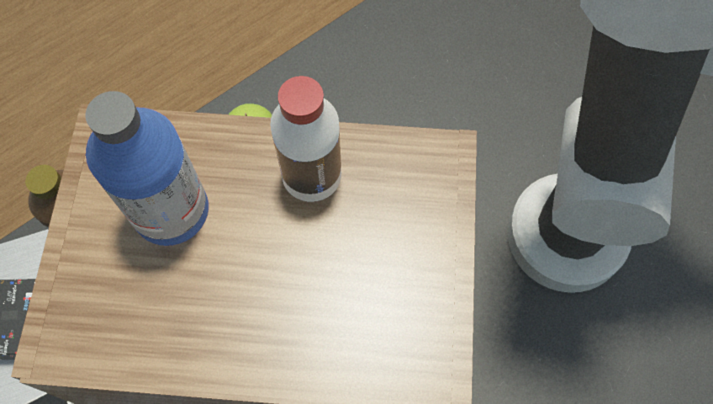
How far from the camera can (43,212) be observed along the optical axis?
0.72 meters

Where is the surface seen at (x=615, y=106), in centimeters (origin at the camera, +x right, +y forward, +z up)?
(17.8, 51.0, 6.6)

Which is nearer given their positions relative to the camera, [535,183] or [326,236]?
[326,236]

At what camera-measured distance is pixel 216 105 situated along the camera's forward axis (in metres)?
0.89

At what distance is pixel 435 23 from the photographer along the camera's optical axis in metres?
0.93

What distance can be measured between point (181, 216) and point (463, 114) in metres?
0.44

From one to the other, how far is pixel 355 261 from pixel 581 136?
8.08 inches

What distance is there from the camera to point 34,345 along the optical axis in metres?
0.55

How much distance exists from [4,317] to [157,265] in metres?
0.28

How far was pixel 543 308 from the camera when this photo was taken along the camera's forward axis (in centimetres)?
78.8

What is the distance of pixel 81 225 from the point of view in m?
0.59

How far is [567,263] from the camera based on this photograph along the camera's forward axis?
0.77 meters

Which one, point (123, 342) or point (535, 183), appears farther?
point (535, 183)

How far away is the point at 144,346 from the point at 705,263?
59.5 centimetres

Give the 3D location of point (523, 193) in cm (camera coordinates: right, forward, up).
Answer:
(18.1, 80.5, 1.0)

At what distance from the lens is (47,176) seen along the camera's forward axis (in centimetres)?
69.8

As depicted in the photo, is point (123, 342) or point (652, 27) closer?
point (652, 27)

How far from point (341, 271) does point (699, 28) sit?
30.2cm

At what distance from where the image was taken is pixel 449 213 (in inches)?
23.32

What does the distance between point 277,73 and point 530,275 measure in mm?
382

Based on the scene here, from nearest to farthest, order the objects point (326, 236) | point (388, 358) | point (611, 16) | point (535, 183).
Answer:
point (611, 16)
point (388, 358)
point (326, 236)
point (535, 183)

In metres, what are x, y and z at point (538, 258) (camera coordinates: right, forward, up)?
(0.189, 0.772, -0.059)

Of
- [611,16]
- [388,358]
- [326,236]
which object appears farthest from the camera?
[326,236]
